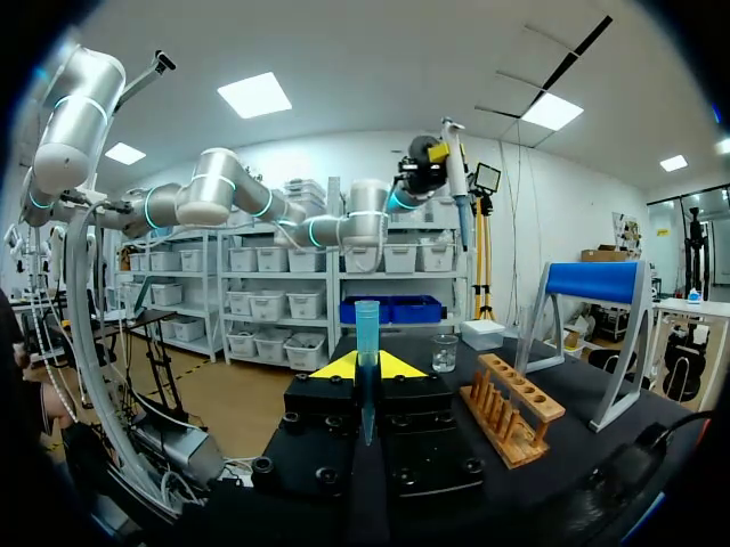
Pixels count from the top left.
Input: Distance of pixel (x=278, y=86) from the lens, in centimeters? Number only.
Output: 157.4
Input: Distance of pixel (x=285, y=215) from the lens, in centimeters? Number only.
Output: 77.0
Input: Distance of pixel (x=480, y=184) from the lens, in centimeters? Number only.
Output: 170.6
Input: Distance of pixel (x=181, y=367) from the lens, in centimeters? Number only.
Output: 172.4
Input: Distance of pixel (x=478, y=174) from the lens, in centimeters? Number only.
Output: 165.3
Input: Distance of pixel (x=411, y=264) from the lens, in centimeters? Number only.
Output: 192.5
